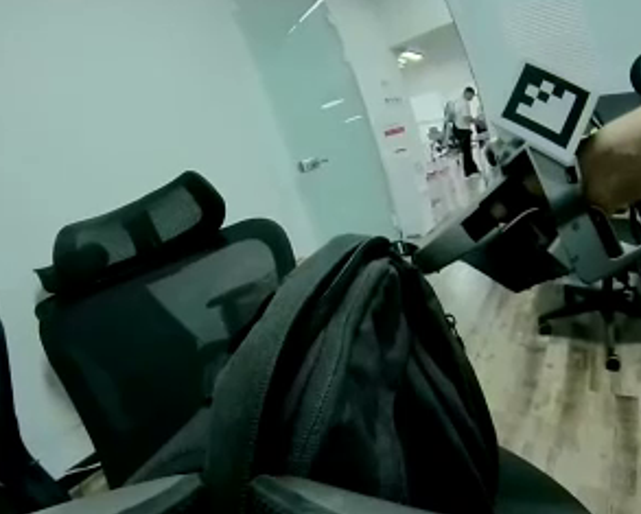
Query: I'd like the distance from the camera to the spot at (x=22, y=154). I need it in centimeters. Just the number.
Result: 113.6
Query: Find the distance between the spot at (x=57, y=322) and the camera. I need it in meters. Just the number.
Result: 0.506
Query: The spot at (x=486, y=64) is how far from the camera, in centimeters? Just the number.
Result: 237.6
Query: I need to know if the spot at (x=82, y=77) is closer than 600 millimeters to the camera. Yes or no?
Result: No.
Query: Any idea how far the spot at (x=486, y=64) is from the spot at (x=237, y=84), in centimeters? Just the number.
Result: 180.9
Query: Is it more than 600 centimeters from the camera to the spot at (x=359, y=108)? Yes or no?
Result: No.
